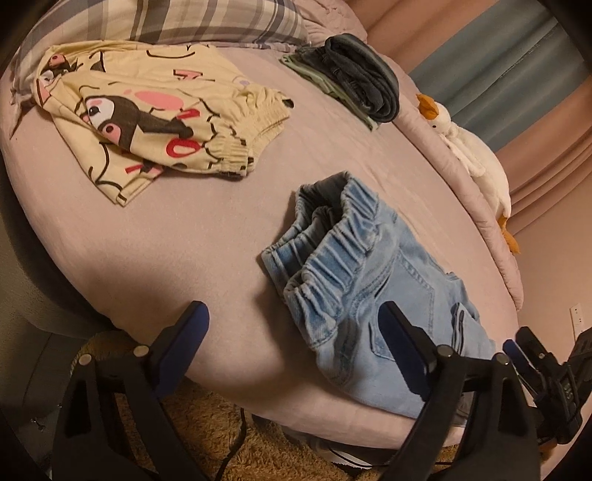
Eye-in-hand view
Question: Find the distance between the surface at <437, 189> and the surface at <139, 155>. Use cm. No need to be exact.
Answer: Approximately 61 cm

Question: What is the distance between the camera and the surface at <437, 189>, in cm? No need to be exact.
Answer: Approximately 50 cm

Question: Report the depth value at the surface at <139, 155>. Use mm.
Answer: Approximately 107 mm

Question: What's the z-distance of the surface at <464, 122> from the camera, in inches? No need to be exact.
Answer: Approximately 39 in

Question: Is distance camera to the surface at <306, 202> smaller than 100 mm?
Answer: No

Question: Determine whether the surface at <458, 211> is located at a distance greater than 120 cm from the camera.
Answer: No

